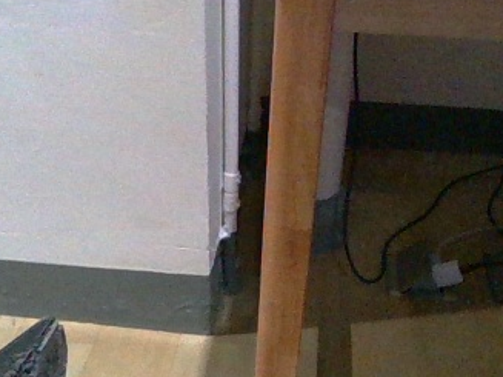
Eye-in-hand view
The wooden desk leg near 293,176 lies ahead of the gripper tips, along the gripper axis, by 33.5 centimetres.
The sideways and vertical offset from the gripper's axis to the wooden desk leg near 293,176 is 2.2 centimetres to the right and 13.4 centimetres down.
